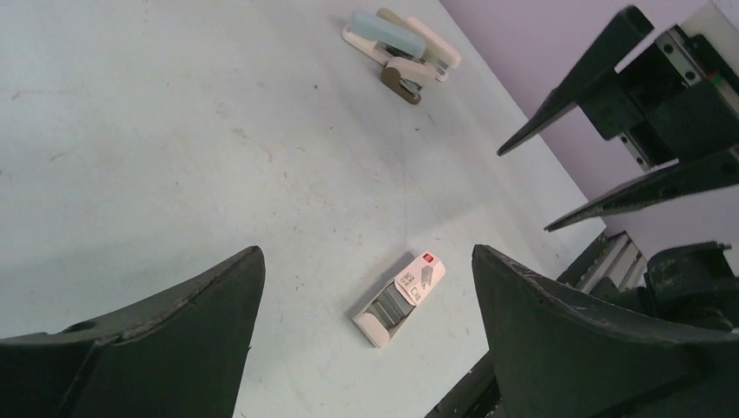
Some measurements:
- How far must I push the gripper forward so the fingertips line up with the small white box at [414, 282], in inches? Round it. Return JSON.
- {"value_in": 3}
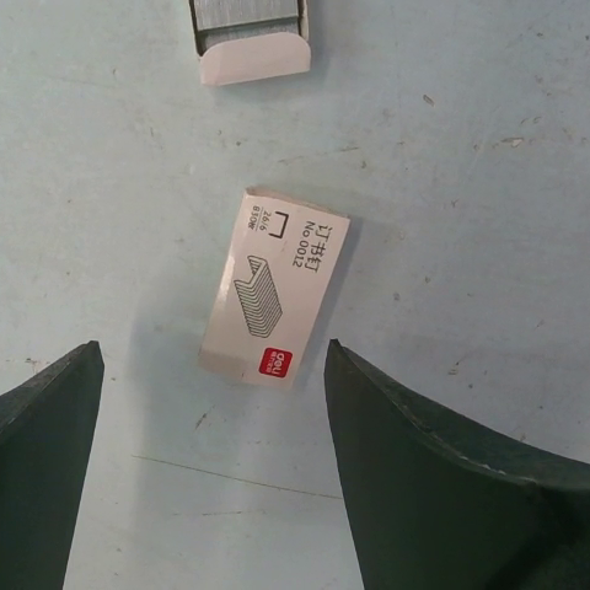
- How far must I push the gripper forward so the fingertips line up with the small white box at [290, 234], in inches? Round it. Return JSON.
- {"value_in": 1}
